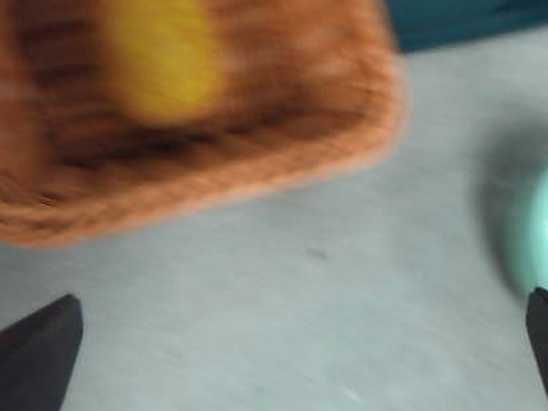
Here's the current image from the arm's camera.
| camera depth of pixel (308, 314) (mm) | 320 |
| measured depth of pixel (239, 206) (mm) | 316 |
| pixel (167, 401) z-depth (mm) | 298 |
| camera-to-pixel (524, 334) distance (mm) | 351 |
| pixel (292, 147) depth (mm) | 264 |
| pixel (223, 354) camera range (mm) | 307 |
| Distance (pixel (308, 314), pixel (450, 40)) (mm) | 185 |
